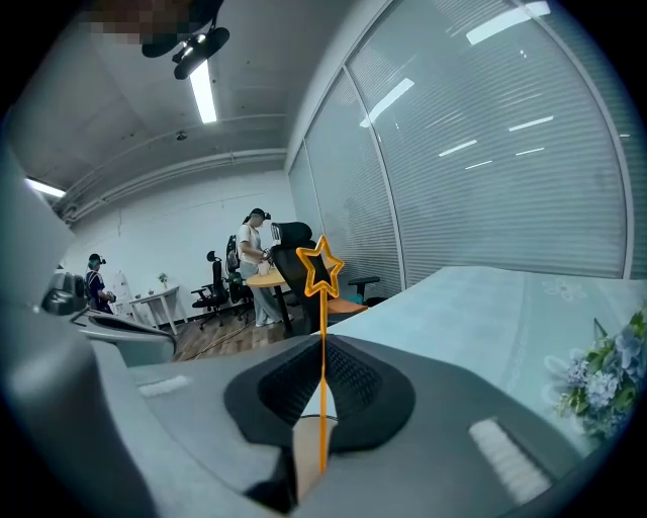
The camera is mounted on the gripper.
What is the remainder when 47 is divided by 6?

Five

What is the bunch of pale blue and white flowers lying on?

A pale tablecloth

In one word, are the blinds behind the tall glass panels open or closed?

Closed

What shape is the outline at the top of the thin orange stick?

A five-pointed star

Which of the orange star stick near (x=322, y=270) and the surface at (x=261, y=121) is at the front, depth-wise? Answer in a sentence.

Of the orange star stick near (x=322, y=270) and the surface at (x=261, y=121), nearest the camera position is the orange star stick near (x=322, y=270).

